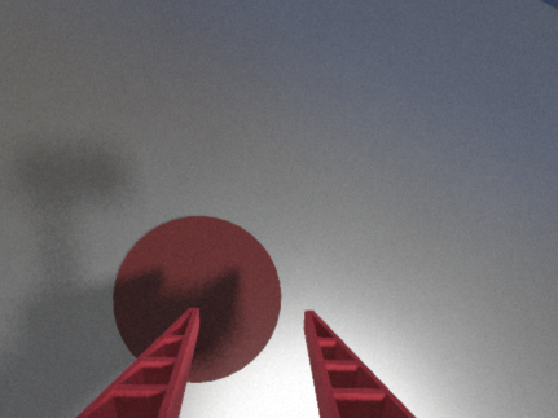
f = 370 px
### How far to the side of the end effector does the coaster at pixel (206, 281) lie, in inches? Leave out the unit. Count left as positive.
1.2

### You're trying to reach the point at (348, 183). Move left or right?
right

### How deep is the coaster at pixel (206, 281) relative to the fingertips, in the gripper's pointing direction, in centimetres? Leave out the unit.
7.6

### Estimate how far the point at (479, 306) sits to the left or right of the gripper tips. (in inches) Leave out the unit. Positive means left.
-6.3

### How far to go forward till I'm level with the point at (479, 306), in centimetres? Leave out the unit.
9.3

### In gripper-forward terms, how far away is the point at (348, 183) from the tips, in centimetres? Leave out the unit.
13.4

